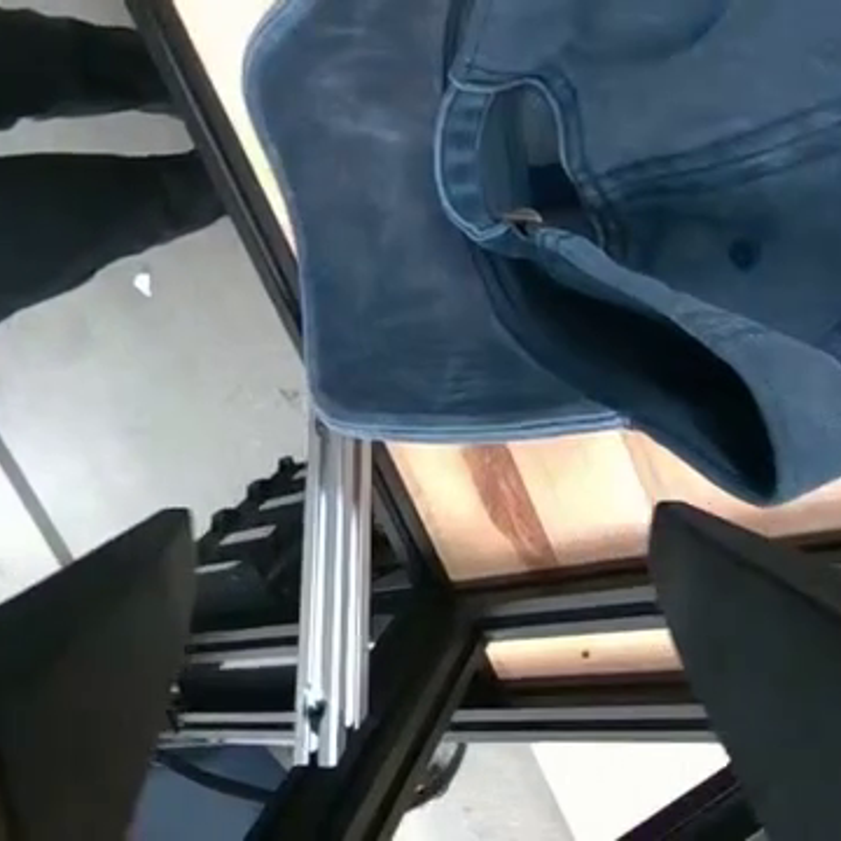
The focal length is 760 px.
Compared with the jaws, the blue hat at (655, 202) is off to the right.
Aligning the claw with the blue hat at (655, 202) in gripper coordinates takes 7.4 cm to the right and 3.7 cm up.
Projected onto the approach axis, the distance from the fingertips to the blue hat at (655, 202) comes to 13.6 cm.
